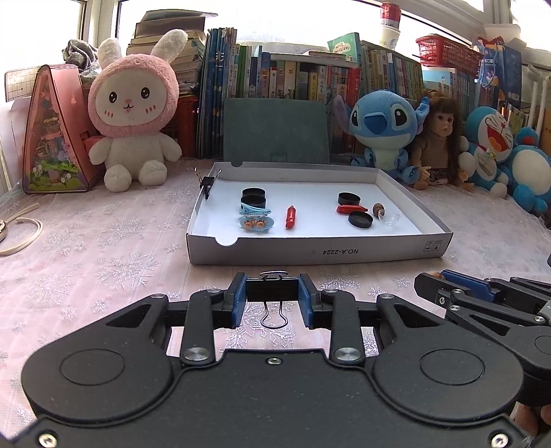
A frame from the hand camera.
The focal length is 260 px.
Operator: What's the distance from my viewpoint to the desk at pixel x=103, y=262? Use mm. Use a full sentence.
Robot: From the lens, the desk at pixel x=103, y=262 is about 227 mm away.
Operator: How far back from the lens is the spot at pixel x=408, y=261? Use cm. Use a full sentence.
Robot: The z-distance from the camera to the spot at pixel x=408, y=261 is 27 cm.
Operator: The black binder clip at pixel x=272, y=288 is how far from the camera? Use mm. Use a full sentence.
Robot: In this image, the depth of the black binder clip at pixel x=272, y=288 is roughly 143 mm.
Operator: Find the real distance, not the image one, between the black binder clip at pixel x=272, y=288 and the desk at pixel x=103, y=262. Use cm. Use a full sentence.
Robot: The segment joining the black binder clip at pixel x=272, y=288 and the desk at pixel x=103, y=262 has a length of 20 cm.
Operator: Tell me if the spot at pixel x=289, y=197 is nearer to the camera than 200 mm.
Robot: no
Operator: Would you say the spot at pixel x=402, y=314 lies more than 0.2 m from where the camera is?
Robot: no
